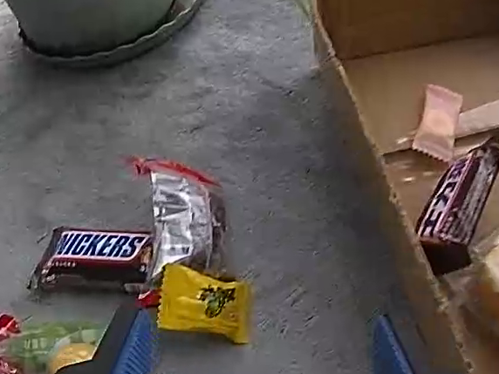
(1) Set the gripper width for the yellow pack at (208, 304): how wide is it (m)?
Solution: ~0.024 m
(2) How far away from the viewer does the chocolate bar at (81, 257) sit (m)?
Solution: ~0.255 m
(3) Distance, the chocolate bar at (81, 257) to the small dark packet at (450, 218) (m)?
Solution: ~0.175 m
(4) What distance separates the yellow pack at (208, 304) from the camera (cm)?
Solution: ~22.8 cm
